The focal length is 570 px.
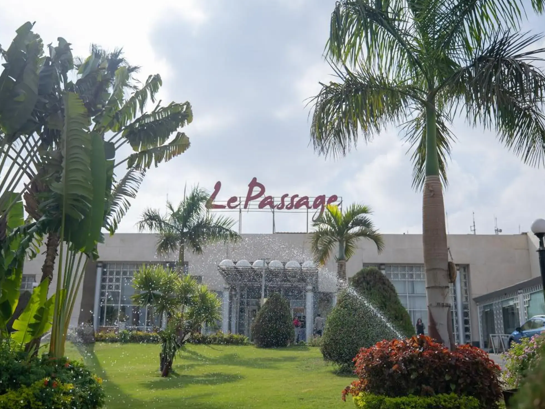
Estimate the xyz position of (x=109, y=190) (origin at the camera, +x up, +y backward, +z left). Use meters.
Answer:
(0.29, -11.23, 3.27)

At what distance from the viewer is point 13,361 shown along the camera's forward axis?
29.5ft

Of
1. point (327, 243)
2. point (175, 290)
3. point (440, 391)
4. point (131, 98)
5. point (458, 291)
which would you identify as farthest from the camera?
point (458, 291)

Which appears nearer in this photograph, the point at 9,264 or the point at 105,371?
the point at 9,264

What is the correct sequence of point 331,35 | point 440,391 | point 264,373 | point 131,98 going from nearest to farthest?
point 440,391, point 331,35, point 131,98, point 264,373

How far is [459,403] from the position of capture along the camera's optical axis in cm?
776

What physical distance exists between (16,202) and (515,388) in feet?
31.9

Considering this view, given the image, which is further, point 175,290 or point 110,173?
point 175,290

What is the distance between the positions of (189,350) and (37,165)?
15379mm

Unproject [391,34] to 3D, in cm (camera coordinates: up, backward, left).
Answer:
(286, -963, -199)

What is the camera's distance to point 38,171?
39.1ft

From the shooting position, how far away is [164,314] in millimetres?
24284

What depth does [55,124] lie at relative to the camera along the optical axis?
11.4 metres

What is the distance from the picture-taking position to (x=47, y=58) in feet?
38.1

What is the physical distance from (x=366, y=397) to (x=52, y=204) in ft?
20.5

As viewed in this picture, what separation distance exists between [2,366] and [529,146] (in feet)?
29.6

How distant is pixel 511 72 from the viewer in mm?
8772

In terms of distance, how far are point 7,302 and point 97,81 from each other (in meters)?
5.05

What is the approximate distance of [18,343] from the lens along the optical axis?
10.4 metres

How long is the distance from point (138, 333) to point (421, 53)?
81.8ft

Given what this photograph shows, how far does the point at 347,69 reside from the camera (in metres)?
9.86

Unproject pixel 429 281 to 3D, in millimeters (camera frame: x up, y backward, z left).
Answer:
(-1126, -8426, -2279)

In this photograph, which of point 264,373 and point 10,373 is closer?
point 10,373
